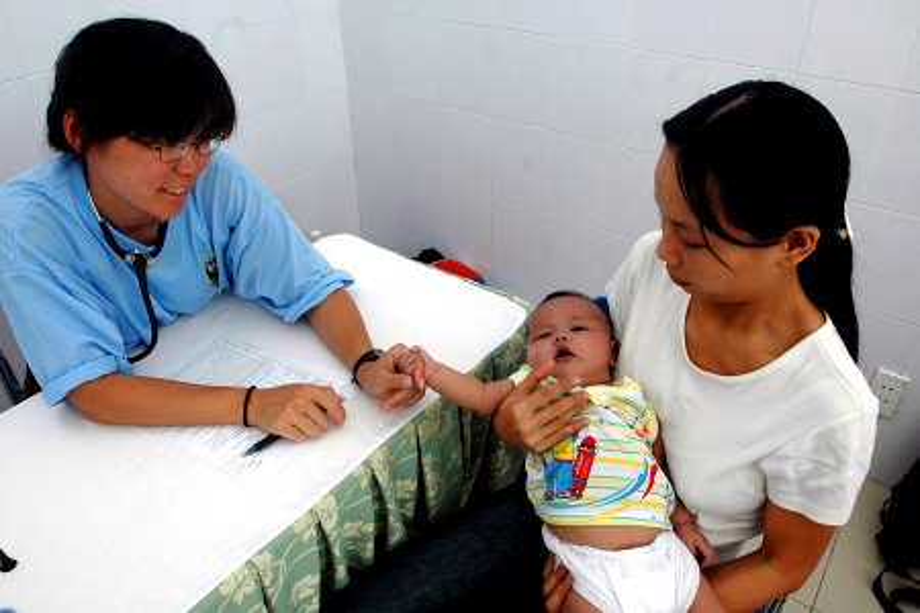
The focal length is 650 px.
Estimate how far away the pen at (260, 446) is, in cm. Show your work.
Edges: (245, 456), (278, 435)
Physical size across the view: about 6.4 cm
Apparent size = sqrt((278 - 245)^2 + (456 - 435)^2) = 39 px
Depth = focal length * physical size / apparent size = 650 * 6.4 / 39 = 106.7 cm
